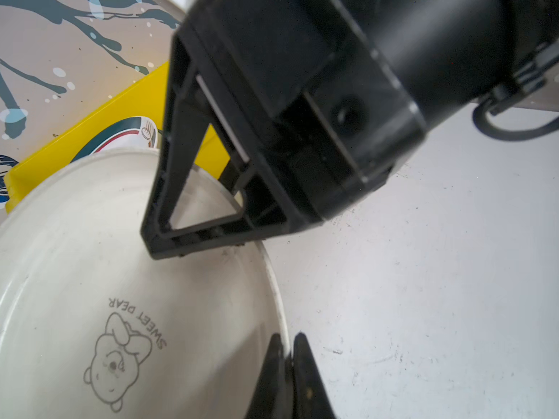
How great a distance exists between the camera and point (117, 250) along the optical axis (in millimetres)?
134

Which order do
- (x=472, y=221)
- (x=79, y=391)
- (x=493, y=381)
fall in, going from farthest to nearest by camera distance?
1. (x=472, y=221)
2. (x=493, y=381)
3. (x=79, y=391)

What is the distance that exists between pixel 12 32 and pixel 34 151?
151 mm

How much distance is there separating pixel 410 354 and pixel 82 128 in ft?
1.75

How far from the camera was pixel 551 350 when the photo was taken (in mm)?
191

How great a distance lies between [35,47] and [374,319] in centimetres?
56.3

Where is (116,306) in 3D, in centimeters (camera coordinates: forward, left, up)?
(12.5, 8.2, -4.5)

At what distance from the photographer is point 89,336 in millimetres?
123

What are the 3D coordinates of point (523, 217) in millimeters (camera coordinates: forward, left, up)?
(249, -260, -7)

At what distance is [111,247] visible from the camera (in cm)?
13.5

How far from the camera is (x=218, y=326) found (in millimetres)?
114

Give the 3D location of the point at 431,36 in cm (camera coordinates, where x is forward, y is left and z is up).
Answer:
(5.6, -3.6, 3.9)

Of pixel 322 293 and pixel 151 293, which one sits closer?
pixel 151 293

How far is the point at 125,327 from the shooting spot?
12.0 centimetres

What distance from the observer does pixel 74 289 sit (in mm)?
132

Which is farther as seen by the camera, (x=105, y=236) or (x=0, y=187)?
(x=0, y=187)

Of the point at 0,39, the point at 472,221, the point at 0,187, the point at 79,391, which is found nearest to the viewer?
the point at 79,391

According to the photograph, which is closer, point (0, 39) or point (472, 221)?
point (472, 221)

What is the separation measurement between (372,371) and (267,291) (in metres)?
0.17

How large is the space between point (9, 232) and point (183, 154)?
4.95 inches

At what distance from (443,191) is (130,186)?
0.32 metres

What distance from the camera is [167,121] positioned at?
85mm

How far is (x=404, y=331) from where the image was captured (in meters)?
0.22
